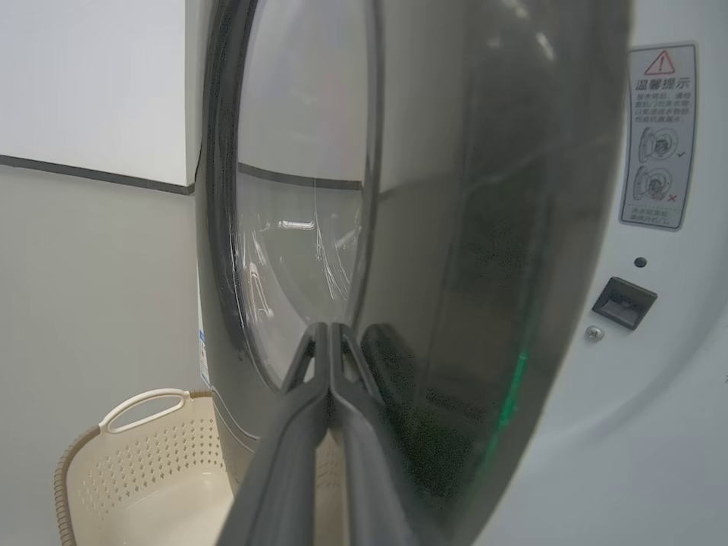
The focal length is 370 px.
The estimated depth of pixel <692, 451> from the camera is 16.2 cm.
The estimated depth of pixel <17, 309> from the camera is 65.6 cm.
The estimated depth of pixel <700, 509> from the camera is 16.4 cm.
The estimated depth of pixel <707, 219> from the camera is 15.4 cm.
